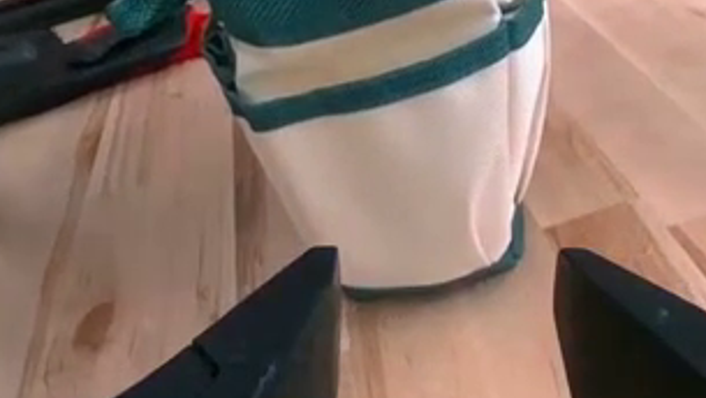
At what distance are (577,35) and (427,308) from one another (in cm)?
22.3

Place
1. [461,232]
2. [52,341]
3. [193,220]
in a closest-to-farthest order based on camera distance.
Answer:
[461,232] < [52,341] < [193,220]

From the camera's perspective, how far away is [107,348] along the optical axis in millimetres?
332

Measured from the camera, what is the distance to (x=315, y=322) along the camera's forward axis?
0.085 meters

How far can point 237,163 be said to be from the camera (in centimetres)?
42.7

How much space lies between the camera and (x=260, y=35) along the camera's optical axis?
216 millimetres

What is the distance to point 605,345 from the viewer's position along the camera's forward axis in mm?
87

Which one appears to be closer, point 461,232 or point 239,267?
point 461,232

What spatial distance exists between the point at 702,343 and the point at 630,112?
311 mm

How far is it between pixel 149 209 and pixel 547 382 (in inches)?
9.54

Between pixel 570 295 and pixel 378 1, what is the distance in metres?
0.128

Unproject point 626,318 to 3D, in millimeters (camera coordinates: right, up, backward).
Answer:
(30, -13, -81)

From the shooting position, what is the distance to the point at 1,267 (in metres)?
0.407

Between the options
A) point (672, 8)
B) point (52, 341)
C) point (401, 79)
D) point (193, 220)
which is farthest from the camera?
point (672, 8)

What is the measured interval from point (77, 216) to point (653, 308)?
1.292 feet

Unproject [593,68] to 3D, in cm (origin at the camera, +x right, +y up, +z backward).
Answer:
(13.2, 7.2, -40.2)

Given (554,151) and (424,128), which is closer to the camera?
(424,128)

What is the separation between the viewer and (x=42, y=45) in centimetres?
41.7

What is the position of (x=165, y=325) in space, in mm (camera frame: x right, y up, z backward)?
(-81, -54, -333)

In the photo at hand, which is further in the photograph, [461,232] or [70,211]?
[70,211]

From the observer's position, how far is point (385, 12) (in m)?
0.207

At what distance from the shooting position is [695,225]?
29.1 centimetres

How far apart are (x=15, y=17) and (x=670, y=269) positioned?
0.664 meters
